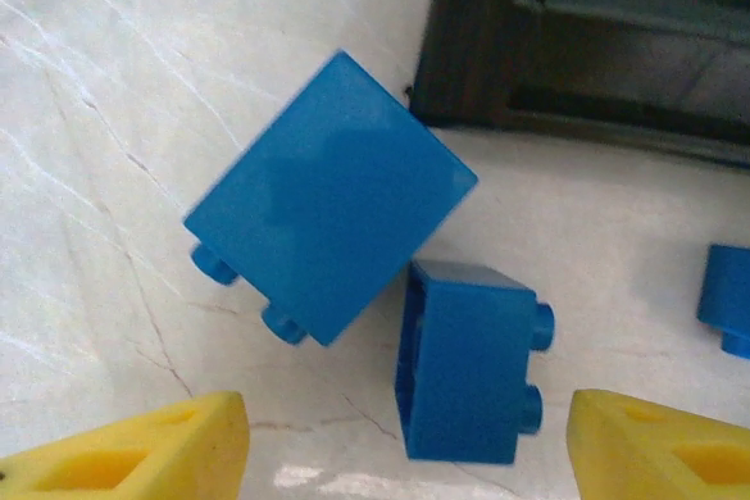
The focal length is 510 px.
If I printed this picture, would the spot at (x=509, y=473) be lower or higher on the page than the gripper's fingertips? lower
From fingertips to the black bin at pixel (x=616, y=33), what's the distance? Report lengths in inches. 2.9 in
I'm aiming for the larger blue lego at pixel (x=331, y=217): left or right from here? left
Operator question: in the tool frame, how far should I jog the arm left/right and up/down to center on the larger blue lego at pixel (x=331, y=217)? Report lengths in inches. 0.5 in left and 1.5 in up
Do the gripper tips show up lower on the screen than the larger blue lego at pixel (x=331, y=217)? yes
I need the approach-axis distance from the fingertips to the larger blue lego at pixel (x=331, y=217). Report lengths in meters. 0.006 m
